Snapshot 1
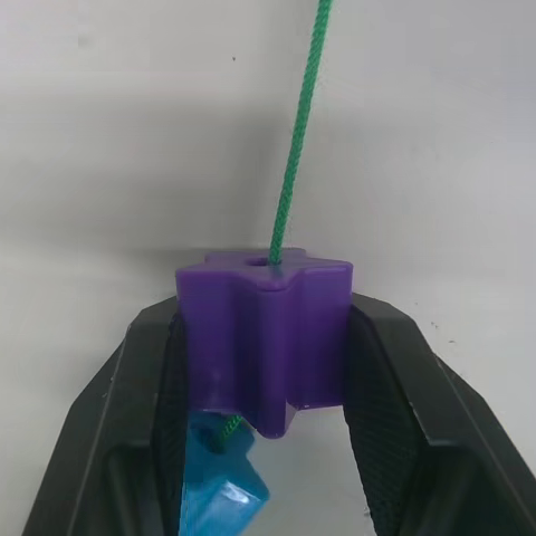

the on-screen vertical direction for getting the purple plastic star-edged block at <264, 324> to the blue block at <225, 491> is down
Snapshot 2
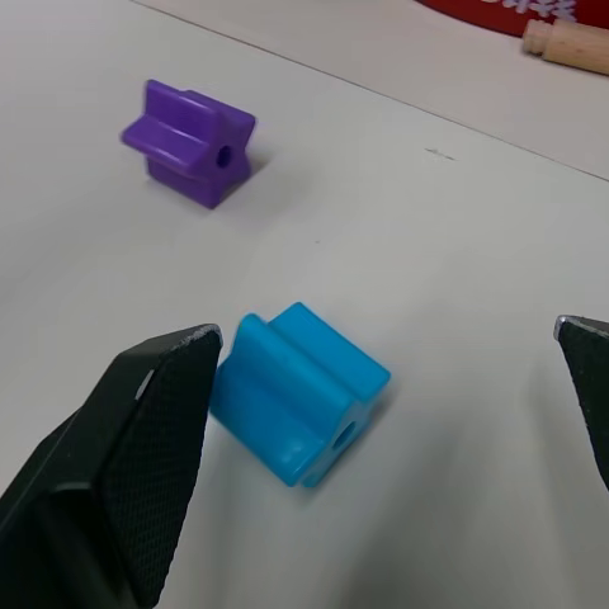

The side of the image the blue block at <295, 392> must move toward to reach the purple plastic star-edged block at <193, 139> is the left.
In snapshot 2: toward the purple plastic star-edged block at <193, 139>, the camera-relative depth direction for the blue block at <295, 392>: farther
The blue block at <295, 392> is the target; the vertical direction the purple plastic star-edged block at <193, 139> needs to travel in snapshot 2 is down.
